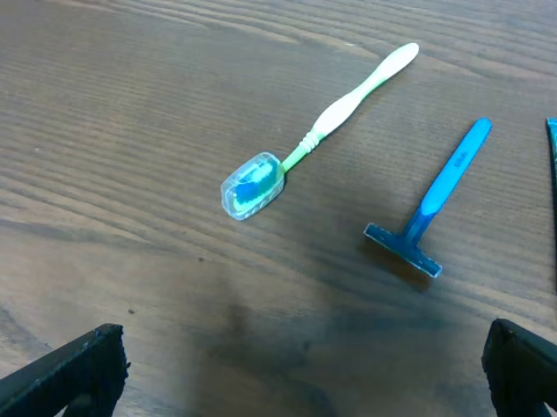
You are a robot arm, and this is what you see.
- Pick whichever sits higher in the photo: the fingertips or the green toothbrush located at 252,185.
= the green toothbrush located at 252,185
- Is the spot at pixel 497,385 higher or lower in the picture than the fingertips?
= lower
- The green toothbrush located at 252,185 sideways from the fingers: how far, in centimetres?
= 2.3 left
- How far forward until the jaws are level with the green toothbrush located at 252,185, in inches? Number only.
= 4.4
